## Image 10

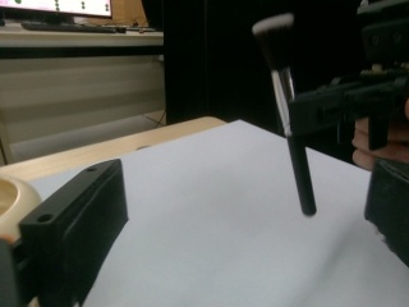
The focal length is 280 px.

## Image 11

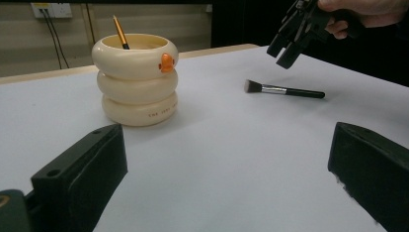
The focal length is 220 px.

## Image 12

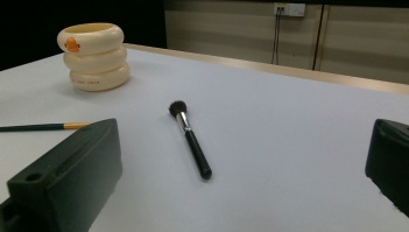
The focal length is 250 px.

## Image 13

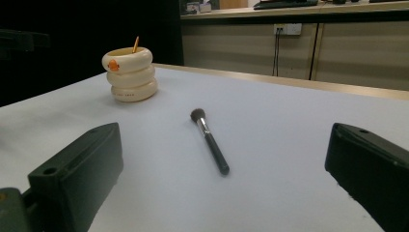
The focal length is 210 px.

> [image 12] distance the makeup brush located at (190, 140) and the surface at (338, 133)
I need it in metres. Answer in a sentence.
Taking depth into account, the makeup brush located at (190, 140) and the surface at (338, 133) are 0.18 m apart.
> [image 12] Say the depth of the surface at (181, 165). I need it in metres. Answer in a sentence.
The surface at (181, 165) lies at roughly 0.27 m from the camera.
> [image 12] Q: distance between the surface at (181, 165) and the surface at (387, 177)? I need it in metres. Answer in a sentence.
In the real scene, the surface at (181, 165) and the surface at (387, 177) are separated by 0.22 m, point to point.
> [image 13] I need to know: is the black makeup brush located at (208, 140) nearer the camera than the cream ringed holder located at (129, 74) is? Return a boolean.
true
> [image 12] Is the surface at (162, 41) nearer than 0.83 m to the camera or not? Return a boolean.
false
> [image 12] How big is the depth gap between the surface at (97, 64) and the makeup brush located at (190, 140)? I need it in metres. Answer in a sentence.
The additional distance from the camera to the surface at (97, 64), beyond the makeup brush located at (190, 140), is 0.13 m.
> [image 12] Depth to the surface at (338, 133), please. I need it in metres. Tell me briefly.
The depth of the surface at (338, 133) is 0.30 m.
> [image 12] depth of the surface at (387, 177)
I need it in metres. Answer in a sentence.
The camera is separated from the surface at (387, 177) by 0.07 m.
